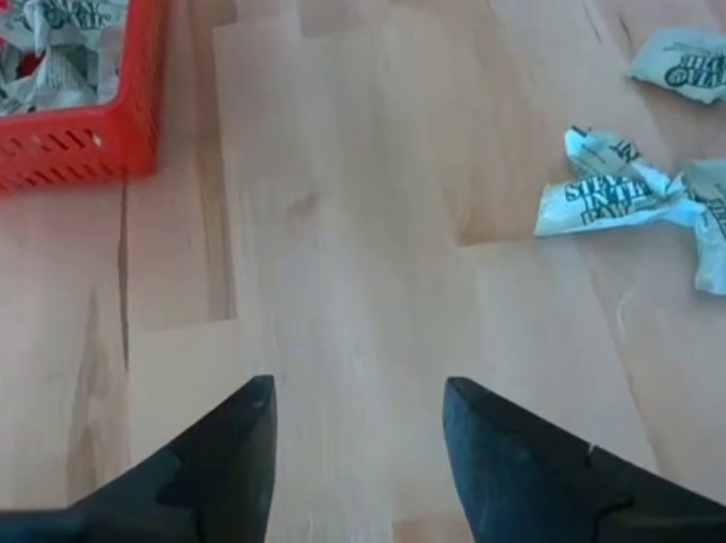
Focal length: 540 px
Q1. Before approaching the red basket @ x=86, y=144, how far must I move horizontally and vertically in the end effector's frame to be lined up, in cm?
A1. 9.5 cm left / 4.4 cm up

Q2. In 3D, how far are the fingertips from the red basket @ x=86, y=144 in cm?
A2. 15.3 cm

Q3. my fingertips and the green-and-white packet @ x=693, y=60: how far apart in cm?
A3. 21.4 cm

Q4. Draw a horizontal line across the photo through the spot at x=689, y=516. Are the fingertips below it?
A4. no

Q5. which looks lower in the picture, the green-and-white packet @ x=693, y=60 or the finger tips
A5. the finger tips

